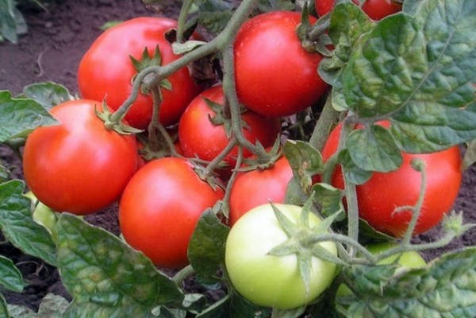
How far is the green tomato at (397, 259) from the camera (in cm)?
57.2
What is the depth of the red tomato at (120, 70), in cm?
65.5
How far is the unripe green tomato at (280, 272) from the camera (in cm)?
51.3
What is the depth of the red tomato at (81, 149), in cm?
62.0
